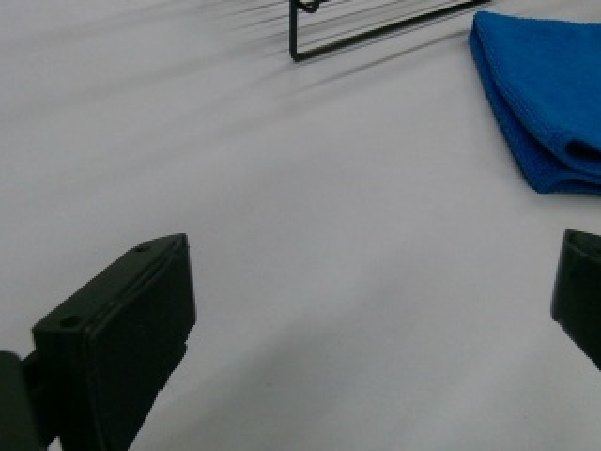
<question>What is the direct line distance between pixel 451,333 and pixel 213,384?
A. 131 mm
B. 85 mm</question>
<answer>B</answer>
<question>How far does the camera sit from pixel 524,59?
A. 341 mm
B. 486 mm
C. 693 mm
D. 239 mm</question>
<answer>D</answer>
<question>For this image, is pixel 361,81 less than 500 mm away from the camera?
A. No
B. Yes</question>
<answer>B</answer>
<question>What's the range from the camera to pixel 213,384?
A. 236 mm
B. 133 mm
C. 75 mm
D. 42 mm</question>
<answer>B</answer>
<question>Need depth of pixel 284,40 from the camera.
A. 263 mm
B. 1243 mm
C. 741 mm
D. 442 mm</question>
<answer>A</answer>
